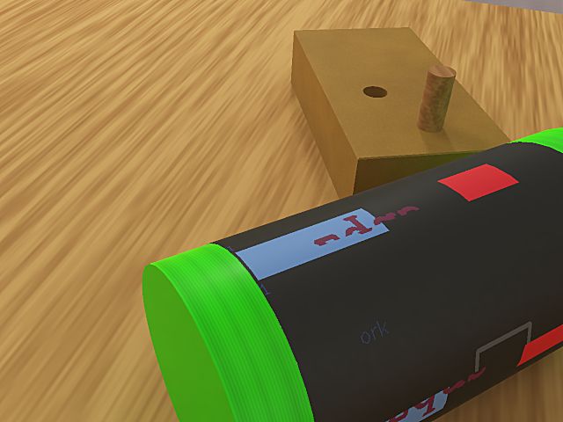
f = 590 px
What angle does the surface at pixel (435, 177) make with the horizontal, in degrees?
22

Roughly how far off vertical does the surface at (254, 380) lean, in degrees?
53

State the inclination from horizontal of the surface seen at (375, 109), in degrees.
0

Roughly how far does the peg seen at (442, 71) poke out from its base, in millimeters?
24

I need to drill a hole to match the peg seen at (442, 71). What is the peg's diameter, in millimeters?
10

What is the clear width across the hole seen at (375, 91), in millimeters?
11

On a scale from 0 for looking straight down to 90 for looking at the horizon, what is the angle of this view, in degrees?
51

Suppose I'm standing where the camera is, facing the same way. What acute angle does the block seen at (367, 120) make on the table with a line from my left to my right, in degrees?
80

